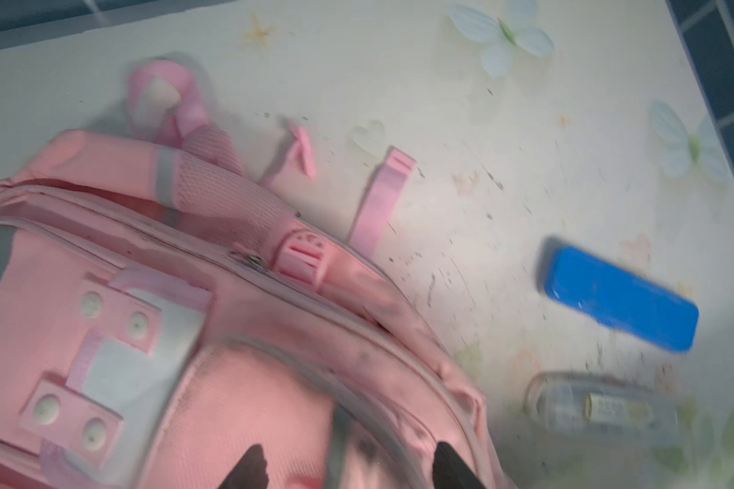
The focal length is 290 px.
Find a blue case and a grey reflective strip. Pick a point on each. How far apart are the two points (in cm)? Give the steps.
Blue case: at (631, 305), depth ≈ 28.0 cm
Grey reflective strip: at (164, 188), depth ≈ 19.5 cm
Gap across the image ≈ 40.0 cm
Depth gap = 28.0 - 19.5 = 8.5 cm
Total distance = √(gap across the image² + depth gap²) = √(40.0² + 8.5²) = 40.9 cm
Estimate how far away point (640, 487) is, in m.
0.28
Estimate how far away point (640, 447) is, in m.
0.29
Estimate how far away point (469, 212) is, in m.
0.29
